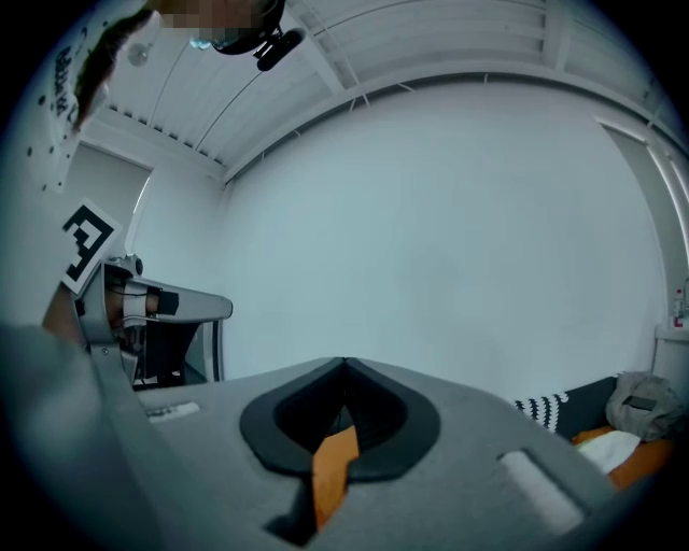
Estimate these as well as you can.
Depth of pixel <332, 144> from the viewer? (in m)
Around 1.048 m.
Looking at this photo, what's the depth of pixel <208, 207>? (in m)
Around 1.617 m.
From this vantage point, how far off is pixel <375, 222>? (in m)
Around 0.788 m.
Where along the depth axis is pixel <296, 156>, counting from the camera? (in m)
Around 1.221 m.
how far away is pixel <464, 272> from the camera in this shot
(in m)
Around 0.570 m.
